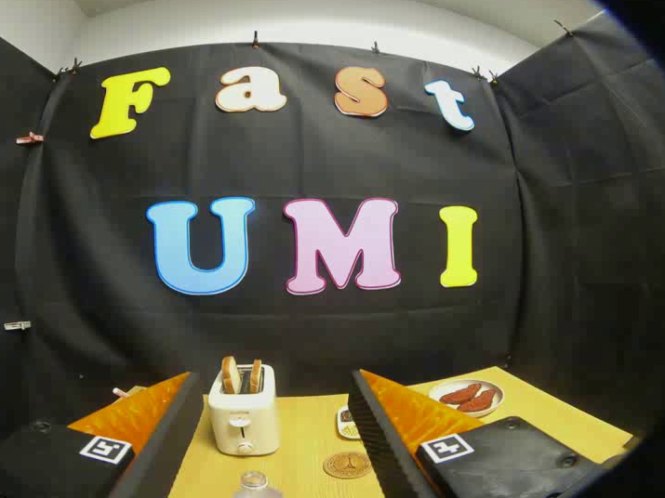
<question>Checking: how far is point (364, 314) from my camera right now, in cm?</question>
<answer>Close to 90.3 centimeters.</answer>
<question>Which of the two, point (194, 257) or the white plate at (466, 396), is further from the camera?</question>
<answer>The farther one is point (194, 257).</answer>
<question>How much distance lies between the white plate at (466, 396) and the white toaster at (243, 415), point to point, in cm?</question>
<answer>I'd say 56.9 centimeters.</answer>
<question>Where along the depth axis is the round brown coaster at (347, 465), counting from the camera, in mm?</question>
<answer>The round brown coaster at (347, 465) sits about 423 millimeters away.</answer>
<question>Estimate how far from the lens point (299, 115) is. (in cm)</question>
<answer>Maybe 93.8 centimeters.</answer>
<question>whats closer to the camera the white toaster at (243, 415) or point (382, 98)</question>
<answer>The white toaster at (243, 415).</answer>
